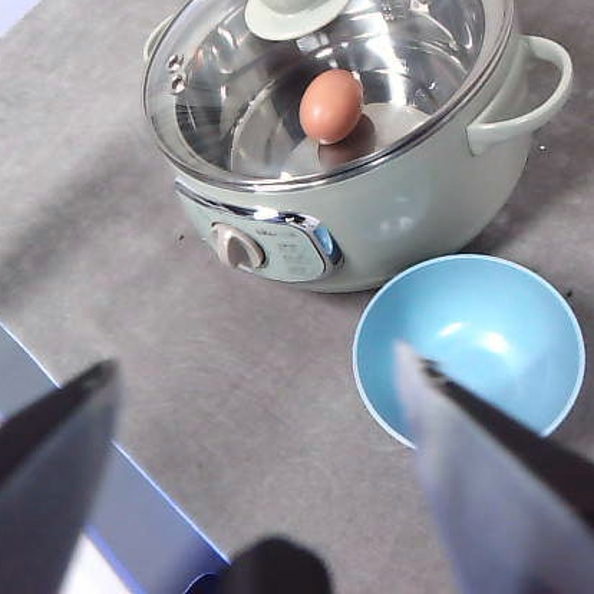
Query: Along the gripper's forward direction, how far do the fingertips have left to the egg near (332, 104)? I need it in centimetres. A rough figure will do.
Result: ~34 centimetres
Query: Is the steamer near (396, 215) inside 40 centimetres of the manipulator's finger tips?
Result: Yep
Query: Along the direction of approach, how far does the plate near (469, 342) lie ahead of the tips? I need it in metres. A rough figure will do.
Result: ~0.24 metres
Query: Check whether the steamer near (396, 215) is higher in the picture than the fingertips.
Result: Yep
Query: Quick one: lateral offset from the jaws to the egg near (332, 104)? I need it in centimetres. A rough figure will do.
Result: 5 centimetres right
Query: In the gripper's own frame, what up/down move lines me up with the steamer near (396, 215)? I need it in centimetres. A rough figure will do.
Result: 4 centimetres down
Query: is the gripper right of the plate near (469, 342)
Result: Nope
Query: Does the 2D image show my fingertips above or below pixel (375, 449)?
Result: Above
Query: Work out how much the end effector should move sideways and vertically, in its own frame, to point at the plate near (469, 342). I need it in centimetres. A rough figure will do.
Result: 13 centimetres right, 13 centimetres down
